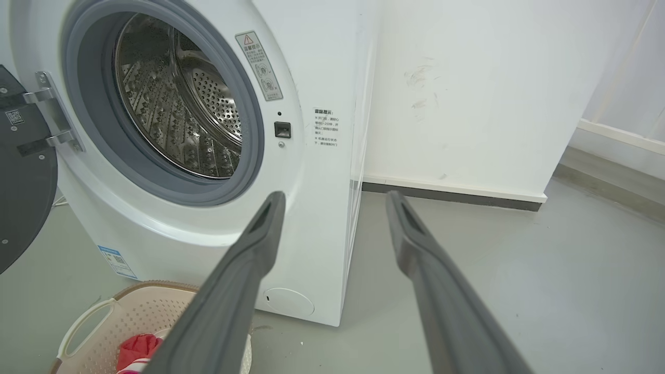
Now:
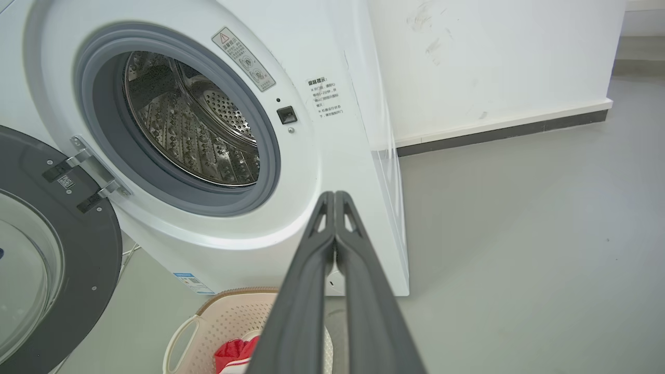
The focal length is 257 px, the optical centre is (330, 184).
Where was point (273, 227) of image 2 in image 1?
[227, 228]
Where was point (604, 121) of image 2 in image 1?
[537, 212]
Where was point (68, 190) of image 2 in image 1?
[14, 126]
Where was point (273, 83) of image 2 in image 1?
[280, 97]
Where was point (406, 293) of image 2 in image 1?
[336, 324]
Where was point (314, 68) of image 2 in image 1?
[325, 99]
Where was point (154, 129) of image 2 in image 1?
[129, 89]
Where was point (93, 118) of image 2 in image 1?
[71, 61]
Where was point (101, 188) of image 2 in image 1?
[51, 135]
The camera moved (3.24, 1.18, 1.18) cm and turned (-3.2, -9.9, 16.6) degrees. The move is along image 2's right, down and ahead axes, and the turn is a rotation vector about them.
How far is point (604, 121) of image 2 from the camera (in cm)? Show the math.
Match in image 1: (537, 212)
Lens distortion: too large to triangulate
Depth ~ 80.1 cm
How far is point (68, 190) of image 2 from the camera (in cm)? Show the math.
Match in image 1: (14, 126)
Lens distortion: too large to triangulate
Depth ~ 44.1 cm
